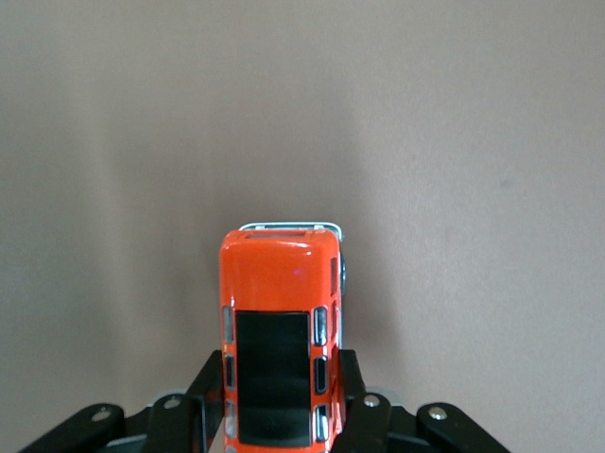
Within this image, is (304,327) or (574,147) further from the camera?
(574,147)

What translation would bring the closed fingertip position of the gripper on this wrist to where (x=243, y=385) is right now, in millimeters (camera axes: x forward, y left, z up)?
(-32, 12, 6)

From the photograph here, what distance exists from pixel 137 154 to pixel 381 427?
0.565ft

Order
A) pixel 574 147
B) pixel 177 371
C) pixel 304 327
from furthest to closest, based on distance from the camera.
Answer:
pixel 177 371 > pixel 574 147 > pixel 304 327

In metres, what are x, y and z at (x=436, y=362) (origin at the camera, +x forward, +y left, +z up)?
(0.179, -0.064, -0.065)

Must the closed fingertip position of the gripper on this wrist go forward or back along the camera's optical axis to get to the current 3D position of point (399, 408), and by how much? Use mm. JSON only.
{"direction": "back", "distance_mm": 44}

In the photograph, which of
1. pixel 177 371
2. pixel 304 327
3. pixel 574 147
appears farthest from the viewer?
pixel 177 371

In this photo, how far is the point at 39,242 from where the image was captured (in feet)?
0.659

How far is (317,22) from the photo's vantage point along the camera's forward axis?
0.592 ft

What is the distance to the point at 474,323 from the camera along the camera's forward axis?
17.7cm

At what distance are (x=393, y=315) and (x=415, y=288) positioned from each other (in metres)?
0.017

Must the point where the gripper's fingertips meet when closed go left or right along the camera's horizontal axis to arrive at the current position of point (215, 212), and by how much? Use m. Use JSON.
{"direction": "left", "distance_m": 0.036}

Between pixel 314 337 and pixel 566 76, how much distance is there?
165mm

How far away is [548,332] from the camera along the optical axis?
0.567 feet

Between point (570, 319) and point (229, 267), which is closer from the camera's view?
point (229, 267)

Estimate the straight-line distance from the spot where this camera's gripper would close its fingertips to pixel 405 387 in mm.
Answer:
64

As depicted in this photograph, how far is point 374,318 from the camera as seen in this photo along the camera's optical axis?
182 mm

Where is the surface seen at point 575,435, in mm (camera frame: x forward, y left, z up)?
(173, -128, -97)

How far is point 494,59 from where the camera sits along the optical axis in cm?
17.2

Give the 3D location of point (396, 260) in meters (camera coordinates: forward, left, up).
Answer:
(0.180, -0.045, -0.015)

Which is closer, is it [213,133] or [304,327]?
[304,327]

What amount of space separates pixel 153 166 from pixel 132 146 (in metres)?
0.016

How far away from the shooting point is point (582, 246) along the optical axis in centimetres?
17.0

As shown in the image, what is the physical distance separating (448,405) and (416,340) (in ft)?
0.238

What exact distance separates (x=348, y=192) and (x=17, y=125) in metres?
0.185

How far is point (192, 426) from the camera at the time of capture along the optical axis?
10.8 cm

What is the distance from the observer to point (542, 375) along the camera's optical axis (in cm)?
17.4
